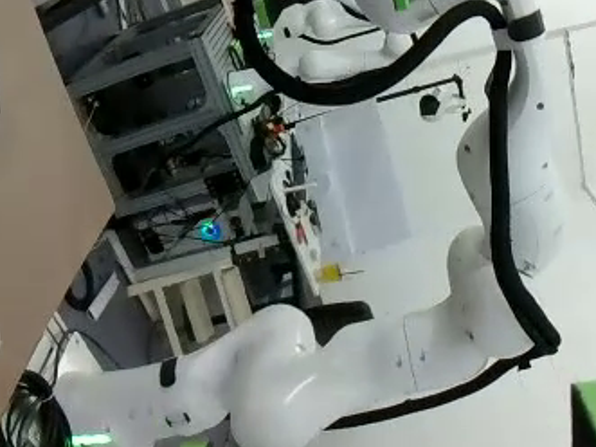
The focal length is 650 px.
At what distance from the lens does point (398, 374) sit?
81.1 cm

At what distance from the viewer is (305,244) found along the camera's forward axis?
259.1cm

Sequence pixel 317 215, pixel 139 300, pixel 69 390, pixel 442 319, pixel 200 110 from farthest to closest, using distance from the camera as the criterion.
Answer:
pixel 139 300 → pixel 317 215 → pixel 200 110 → pixel 69 390 → pixel 442 319

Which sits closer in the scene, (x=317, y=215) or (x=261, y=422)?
(x=261, y=422)

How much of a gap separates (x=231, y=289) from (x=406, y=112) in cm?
149.3

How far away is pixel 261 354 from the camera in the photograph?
86.3 cm

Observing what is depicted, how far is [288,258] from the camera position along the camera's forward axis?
2.826 meters

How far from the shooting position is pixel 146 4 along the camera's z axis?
11.755 ft

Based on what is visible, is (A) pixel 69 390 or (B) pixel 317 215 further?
(B) pixel 317 215

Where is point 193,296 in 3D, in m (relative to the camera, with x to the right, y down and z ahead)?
(-0.496, 0.340, 3.051)

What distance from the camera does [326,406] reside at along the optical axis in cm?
83.0

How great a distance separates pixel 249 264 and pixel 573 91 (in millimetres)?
2289

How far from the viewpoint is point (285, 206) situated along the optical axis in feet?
8.310

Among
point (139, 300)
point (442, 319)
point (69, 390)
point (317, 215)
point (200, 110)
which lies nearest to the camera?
point (442, 319)

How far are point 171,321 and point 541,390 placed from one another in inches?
67.82

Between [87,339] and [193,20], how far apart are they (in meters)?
1.991

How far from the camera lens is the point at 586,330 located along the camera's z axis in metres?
2.923

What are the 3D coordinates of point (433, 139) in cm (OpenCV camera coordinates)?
(78.0, -49.1, 373.2)

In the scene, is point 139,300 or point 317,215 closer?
point 317,215

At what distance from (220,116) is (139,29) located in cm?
87.8

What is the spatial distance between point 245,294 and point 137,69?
1.141 meters

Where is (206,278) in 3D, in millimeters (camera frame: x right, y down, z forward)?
(-437, 257, 3074)

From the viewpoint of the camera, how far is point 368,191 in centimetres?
255.2
